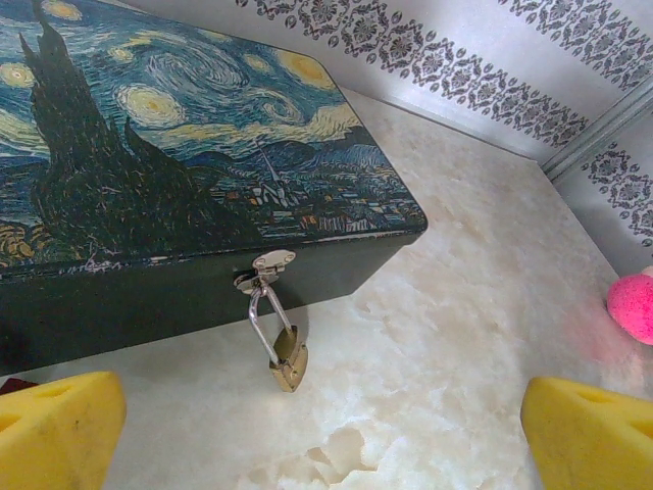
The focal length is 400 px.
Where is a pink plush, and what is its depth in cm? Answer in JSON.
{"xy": [631, 293], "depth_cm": 49.4}
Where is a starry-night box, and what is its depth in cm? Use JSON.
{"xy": [187, 167], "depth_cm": 18.4}
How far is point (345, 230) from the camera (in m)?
0.214
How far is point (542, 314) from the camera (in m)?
0.439
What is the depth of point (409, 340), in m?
0.314
